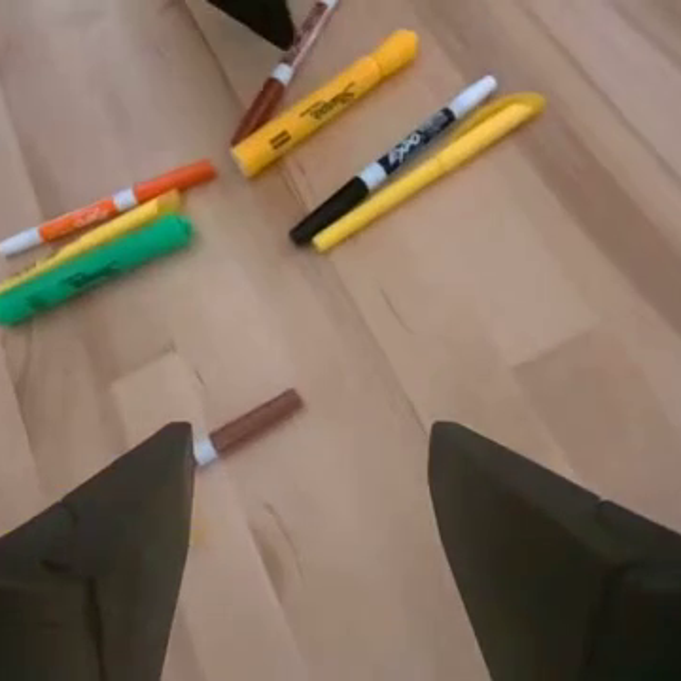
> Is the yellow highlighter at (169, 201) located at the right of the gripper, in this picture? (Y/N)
N
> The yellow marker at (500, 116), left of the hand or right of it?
right
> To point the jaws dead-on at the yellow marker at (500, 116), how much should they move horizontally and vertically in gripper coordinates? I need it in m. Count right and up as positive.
[0.112, 0.055]
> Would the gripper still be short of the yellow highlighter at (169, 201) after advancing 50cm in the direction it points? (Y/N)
N
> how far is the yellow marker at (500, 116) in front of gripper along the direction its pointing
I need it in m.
0.235
